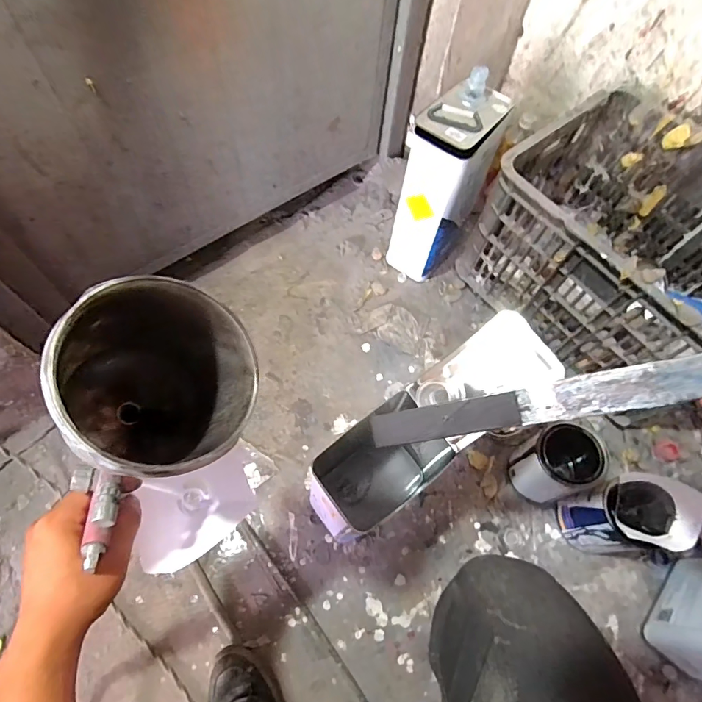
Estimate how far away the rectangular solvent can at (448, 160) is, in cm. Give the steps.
Opposite edges: (485, 66), (402, 274)
Physical size ≈ 43.2 cm
Size in the image = √((485 − 402)² + (274 − 66)²) = 224 px
Focal length ≈ 430 px
Depth = focal length × physical size ÷ size in the image = 430 × 43.2 ÷ 224 = 82.9 cm
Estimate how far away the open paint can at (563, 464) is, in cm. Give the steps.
Opposite edges: (593, 434), (526, 500)
Physical size ≈ 15.6 cm
Size in the image = √((593 − 526)² + (500 − 434)²) = 94 px
Depth = focal length × physical size ÷ size in the image = 430 × 15.6 ÷ 94 = 71.4 cm
